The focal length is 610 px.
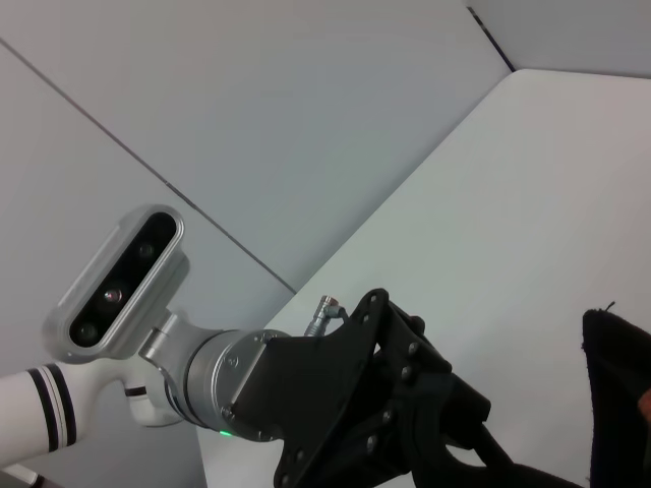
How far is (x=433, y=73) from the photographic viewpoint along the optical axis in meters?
0.796

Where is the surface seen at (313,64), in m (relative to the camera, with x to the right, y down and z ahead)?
(-0.023, -0.216, 0.737)

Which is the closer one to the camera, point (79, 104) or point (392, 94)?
point (79, 104)

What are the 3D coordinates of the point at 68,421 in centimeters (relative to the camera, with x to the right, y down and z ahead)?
(-18.0, 12.0, 42.3)

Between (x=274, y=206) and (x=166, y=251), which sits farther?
(x=274, y=206)

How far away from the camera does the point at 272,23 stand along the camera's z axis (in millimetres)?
705

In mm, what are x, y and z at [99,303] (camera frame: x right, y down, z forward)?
(-105, 26, 279)

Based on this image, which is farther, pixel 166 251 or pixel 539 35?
pixel 539 35

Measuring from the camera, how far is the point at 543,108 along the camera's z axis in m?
0.700

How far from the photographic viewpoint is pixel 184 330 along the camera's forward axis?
0.316 m

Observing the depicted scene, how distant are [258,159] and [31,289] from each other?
0.300 metres

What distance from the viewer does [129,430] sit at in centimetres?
80.6

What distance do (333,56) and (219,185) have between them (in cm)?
20.7

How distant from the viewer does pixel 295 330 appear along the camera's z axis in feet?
2.422

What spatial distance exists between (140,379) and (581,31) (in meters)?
0.552

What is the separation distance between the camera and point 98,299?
279 millimetres

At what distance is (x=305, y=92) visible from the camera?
745 millimetres

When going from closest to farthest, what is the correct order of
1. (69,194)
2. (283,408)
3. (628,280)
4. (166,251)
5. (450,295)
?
(283,408) → (166,251) → (628,280) → (450,295) → (69,194)

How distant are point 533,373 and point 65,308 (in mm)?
333

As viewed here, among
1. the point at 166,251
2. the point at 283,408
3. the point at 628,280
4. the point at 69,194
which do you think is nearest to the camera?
the point at 283,408

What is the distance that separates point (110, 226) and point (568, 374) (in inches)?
20.32

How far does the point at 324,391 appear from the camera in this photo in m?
0.202

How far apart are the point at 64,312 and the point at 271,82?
1.659 ft
